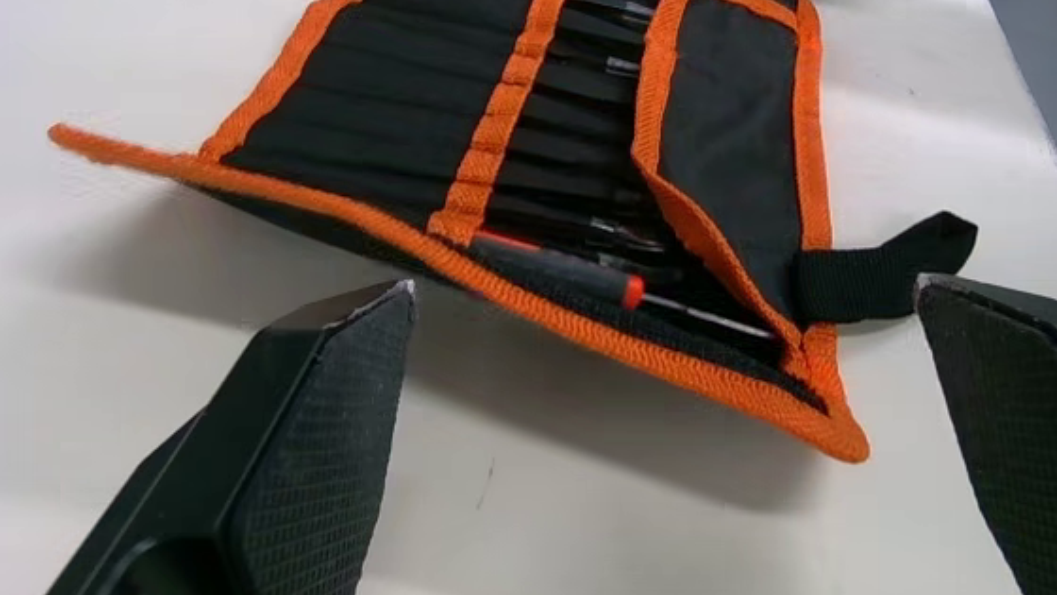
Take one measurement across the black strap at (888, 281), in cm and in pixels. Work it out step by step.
Real size ≈ 1.9 cm
Edges: (879, 247), (899, 318)
Size in the image = √((899 - 879)² + (318 - 247)²) = 74 px
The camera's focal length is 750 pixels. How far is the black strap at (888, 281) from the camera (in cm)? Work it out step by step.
Distance = focal length × real size / size in the image = 750 × 1.9 / 74 = 19.3 cm
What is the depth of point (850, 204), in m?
0.223
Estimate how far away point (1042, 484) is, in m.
0.072
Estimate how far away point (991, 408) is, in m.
0.082
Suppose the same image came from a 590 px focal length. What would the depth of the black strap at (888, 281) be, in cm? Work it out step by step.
Distance = focal length × real size / size in the image = 590 × 1.9 / 74 = 15.1 cm
